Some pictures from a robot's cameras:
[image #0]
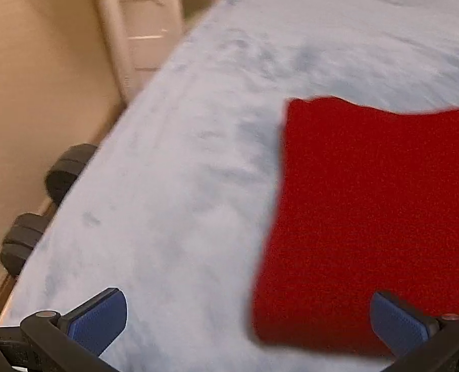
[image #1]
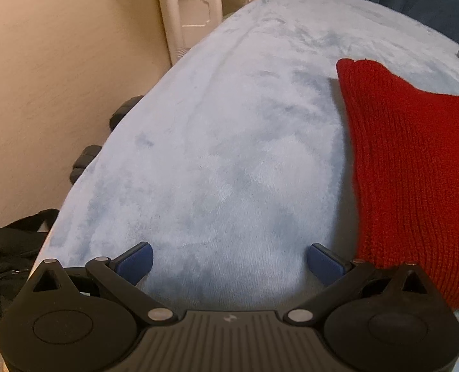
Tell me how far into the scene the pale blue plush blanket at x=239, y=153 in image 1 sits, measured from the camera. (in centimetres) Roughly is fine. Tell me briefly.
19 centimeters from the camera.
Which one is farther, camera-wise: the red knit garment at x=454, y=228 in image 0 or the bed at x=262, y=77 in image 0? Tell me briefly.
The bed lies farther out.
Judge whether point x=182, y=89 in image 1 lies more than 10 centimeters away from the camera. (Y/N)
Y.
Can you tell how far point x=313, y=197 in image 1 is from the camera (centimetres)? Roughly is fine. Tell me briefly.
About 17 centimeters from the camera.
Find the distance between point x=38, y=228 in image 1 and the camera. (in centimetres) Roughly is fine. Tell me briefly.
The depth is 42 centimeters.
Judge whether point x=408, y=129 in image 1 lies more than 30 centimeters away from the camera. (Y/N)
N.
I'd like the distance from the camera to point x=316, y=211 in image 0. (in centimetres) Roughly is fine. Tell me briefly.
Maybe 30 centimeters.
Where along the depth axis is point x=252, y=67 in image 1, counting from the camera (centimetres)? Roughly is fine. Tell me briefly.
Estimated at 28 centimeters.
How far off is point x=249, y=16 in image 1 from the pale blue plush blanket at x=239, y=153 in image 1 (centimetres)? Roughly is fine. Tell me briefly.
Somewhere around 40 centimeters.
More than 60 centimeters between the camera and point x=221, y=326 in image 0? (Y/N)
N.
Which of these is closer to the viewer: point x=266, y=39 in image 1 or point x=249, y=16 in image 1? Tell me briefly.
Point x=266, y=39 in image 1 is closest.
